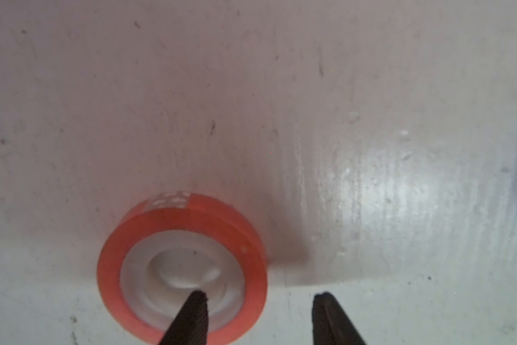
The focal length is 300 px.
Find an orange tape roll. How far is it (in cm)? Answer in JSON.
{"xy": [181, 244], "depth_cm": 9.6}
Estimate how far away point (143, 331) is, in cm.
10.6
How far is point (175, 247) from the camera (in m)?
0.097
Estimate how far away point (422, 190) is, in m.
0.093
